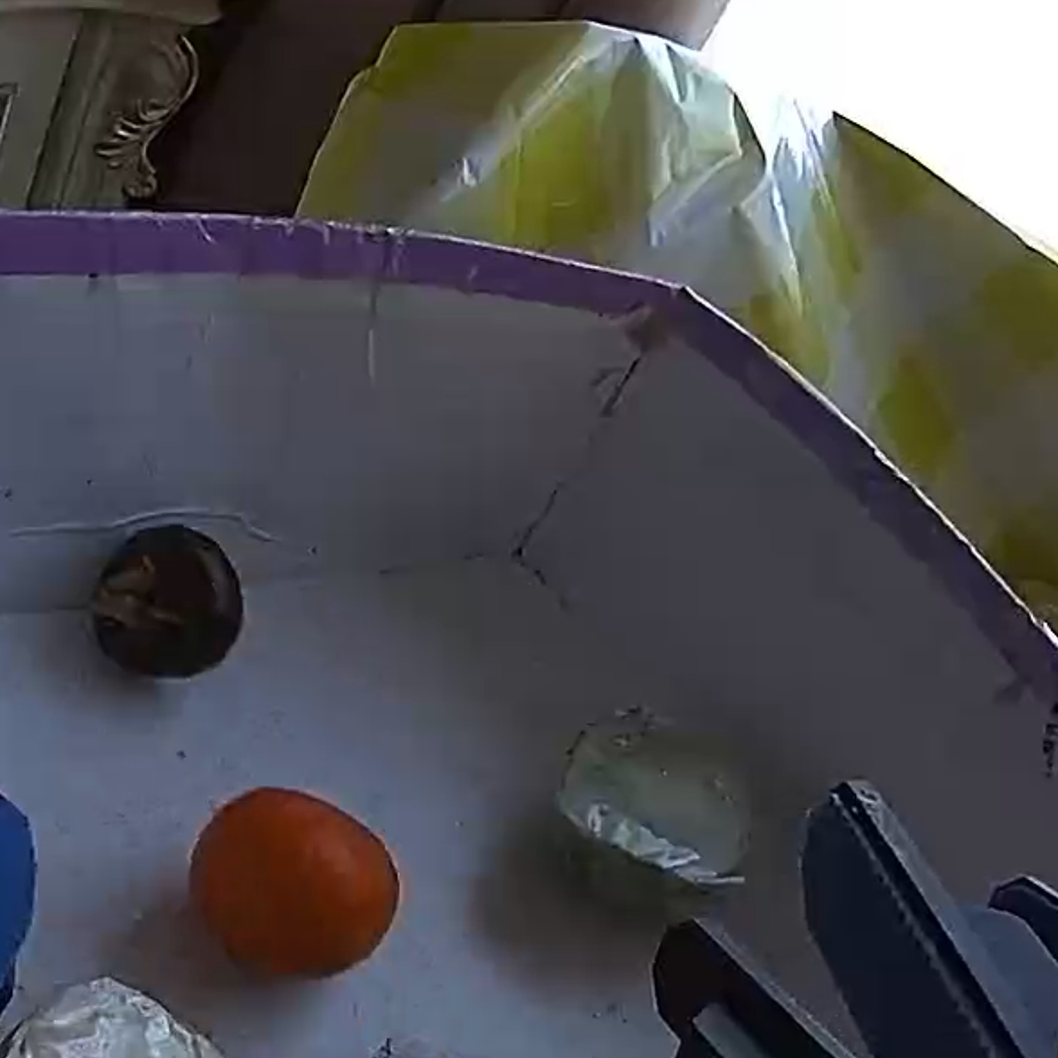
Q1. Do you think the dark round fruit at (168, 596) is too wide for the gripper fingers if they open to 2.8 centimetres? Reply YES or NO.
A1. YES

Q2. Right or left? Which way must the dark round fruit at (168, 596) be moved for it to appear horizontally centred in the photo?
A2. right

